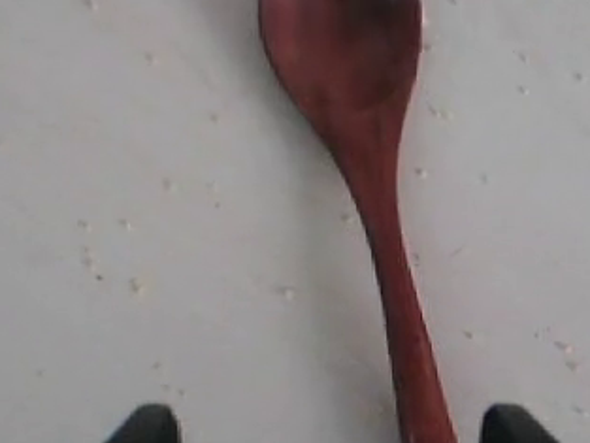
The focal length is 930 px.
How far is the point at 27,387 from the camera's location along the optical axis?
24.3 centimetres

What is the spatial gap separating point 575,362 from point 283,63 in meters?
0.109

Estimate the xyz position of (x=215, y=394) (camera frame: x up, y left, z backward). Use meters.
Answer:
(-0.045, 0.020, -0.240)

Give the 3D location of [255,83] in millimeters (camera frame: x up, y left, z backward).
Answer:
(37, 11, -251)

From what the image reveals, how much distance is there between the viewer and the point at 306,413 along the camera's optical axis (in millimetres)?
238

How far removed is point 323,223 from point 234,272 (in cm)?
2.7

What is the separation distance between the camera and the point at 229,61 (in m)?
0.252

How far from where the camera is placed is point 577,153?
244mm

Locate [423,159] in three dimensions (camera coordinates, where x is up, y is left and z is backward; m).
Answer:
(0.017, -0.034, -0.246)

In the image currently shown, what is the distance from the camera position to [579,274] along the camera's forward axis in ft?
0.787

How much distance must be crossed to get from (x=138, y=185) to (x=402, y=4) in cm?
8.5

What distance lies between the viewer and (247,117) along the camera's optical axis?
250 millimetres

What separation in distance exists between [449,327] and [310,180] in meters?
0.053

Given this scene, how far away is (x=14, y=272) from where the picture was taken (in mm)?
247

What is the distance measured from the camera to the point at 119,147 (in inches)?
9.85

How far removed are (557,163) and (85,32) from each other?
0.131m

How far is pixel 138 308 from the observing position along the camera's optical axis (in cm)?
24.4

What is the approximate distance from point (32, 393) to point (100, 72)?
8.6cm
